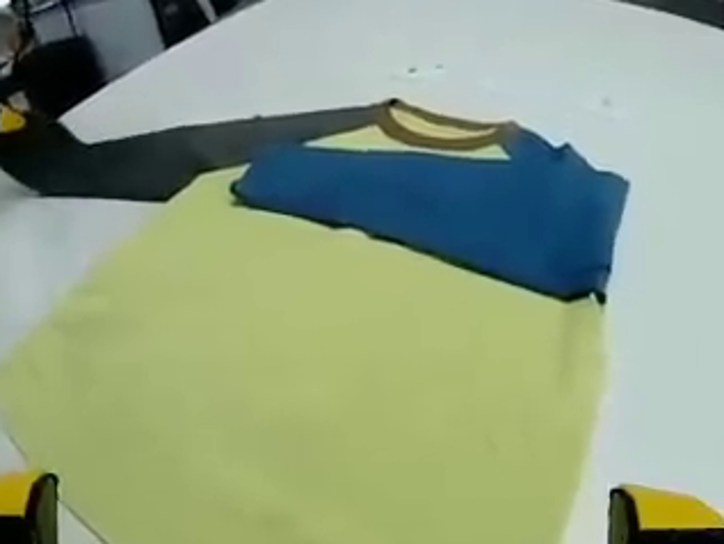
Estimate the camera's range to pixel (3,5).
398.0 cm
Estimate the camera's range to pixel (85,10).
188.5 cm
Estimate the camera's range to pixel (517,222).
32.6 cm
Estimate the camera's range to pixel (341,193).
36.7 cm
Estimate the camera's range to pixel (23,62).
199.1 cm
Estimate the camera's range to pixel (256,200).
37.0 cm
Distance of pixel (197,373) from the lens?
26.6 cm
